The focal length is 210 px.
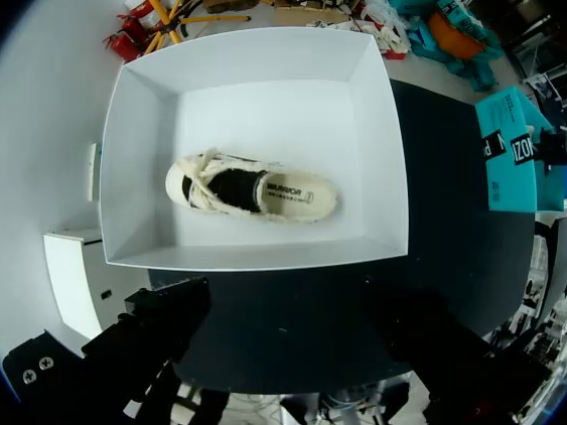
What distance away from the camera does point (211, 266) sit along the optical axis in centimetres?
21.7

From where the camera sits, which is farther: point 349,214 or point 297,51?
point 349,214

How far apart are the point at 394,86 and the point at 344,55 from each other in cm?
16.4

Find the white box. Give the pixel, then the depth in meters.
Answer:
[259, 72], 0.300 meters

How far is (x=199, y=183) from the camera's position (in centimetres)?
25.8

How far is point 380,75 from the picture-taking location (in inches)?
8.20

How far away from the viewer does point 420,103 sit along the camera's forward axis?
1.116 ft

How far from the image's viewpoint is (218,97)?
1.093 feet

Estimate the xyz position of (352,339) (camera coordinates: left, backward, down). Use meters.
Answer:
(-0.137, -0.351, 0.253)

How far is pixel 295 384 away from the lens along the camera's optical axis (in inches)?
14.00

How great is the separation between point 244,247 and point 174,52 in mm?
320

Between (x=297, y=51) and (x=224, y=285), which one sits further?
(x=224, y=285)

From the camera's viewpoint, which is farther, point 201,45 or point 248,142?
point 248,142

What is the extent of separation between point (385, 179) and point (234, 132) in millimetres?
250

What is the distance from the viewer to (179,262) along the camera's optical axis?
0.23m

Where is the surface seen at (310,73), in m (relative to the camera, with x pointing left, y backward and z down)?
(-0.046, -0.308, -0.240)

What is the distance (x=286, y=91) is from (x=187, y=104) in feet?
0.61

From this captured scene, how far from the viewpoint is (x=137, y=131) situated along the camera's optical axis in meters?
0.27
